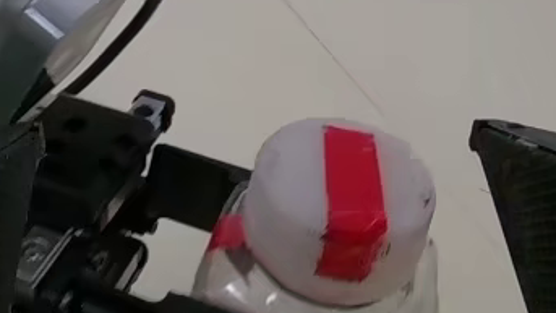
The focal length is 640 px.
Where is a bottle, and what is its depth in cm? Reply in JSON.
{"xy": [320, 252], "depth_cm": 12.3}
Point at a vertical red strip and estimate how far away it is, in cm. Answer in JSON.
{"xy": [355, 226], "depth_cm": 12.0}
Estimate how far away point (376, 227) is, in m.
0.120
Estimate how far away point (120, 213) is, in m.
0.175
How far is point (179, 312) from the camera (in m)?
0.132
